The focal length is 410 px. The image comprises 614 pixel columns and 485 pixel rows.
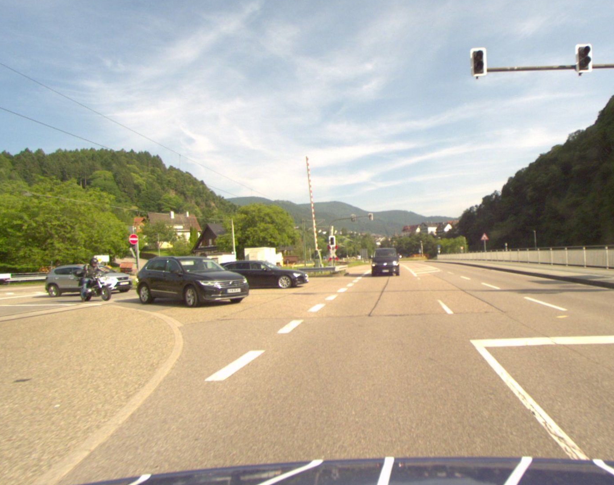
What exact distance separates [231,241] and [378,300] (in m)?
63.6

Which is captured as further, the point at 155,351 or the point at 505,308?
the point at 505,308

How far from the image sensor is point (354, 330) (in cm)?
878

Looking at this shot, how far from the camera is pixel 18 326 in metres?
12.3

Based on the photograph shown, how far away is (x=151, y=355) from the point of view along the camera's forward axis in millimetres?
7791

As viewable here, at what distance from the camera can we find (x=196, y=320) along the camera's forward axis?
11.7 meters

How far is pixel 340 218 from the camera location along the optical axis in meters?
47.1

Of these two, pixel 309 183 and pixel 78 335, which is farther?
pixel 309 183

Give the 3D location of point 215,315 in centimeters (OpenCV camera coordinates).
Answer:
(-242, 212, 1239)

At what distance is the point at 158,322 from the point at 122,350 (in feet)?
10.3

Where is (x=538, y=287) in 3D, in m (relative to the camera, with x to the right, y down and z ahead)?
(10.85, 2.09, 17.07)

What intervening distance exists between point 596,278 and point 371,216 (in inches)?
1207

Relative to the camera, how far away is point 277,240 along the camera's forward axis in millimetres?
75811

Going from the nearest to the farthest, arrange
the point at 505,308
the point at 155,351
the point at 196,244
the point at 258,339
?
the point at 155,351 → the point at 258,339 → the point at 505,308 → the point at 196,244

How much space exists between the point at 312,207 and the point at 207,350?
23.6 m

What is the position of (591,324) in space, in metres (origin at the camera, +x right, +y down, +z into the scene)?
(6.51, 1.86, 8.09)

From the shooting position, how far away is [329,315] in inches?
436

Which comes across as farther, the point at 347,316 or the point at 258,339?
the point at 347,316

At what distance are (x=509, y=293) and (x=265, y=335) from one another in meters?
11.1

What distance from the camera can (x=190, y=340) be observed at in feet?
29.3

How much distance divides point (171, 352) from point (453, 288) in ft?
50.4

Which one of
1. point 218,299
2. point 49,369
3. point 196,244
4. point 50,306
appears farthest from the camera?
point 196,244

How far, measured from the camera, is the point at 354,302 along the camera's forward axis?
1393 centimetres
